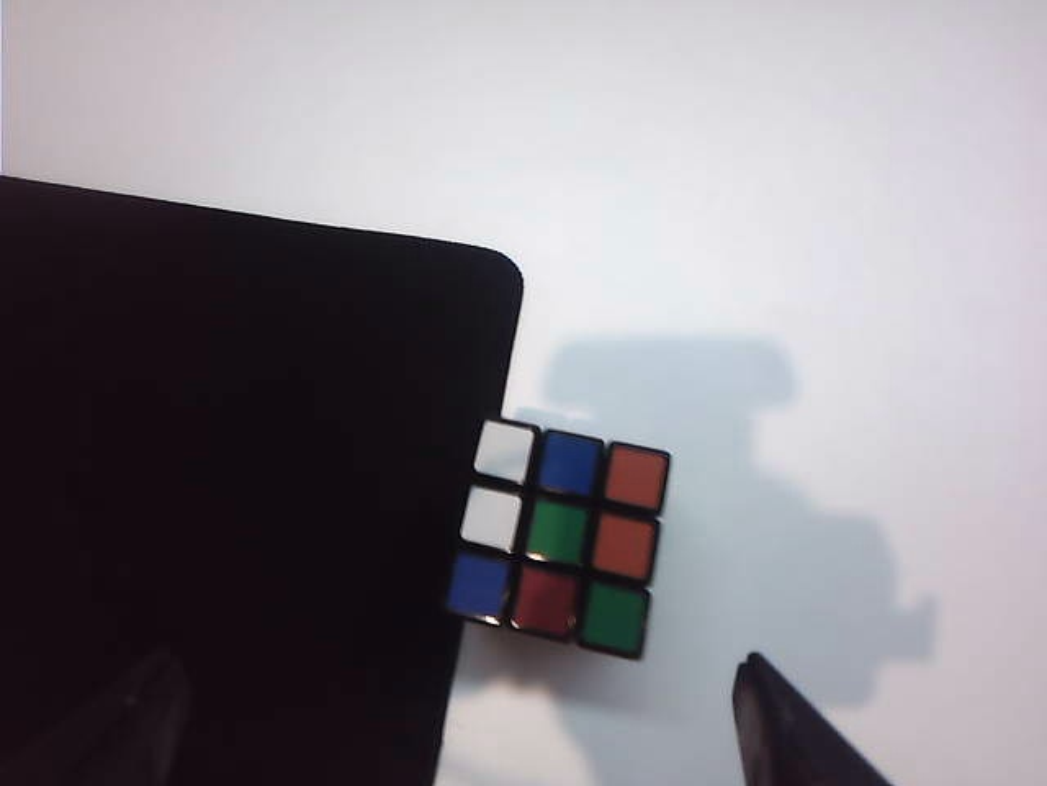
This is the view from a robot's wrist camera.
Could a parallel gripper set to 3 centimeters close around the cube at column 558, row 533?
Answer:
yes
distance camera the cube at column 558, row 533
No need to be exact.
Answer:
21 centimeters
